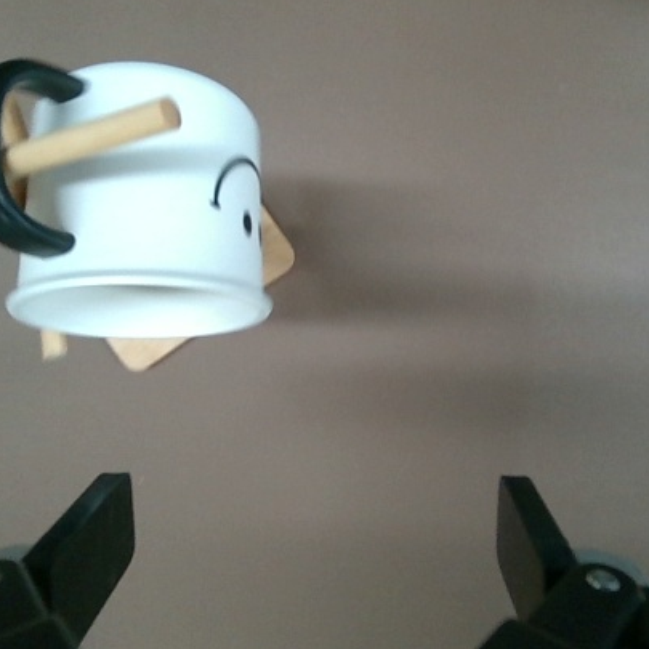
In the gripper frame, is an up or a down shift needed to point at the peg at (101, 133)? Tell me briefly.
Shift up.
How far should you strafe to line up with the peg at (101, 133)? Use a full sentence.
Laterally, the peg at (101, 133) lies away from the gripper tips by 2.4in to the left.
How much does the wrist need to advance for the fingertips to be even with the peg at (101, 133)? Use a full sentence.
Depth-wise, along the approach, the peg at (101, 133) lies in front of the fingers by 0.7in.
